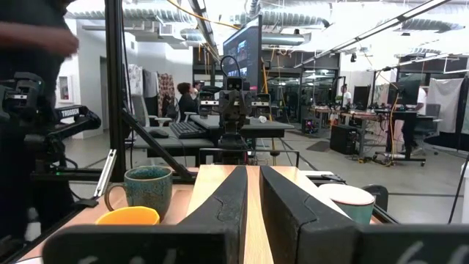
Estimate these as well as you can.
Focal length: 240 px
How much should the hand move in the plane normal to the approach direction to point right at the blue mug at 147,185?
Left by 0.186 m, down by 0.219 m
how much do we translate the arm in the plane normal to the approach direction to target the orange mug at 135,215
Left by 0.171 m, down by 0.210 m
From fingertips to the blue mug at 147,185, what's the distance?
0.432 m
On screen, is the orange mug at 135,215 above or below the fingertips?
Below
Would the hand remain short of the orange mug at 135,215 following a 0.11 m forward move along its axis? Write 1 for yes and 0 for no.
1
